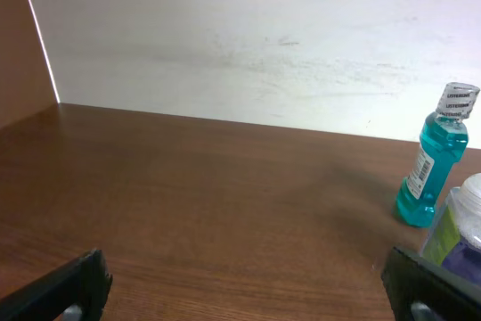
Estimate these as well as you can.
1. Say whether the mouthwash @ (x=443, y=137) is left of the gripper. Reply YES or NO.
NO
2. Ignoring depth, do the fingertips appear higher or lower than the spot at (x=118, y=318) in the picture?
higher
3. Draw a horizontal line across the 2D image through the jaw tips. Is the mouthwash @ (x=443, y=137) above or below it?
above
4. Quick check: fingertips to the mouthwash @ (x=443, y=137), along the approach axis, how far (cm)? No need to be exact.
22
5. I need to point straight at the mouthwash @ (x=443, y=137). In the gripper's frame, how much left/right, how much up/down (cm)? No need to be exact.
right: 21 and down: 4
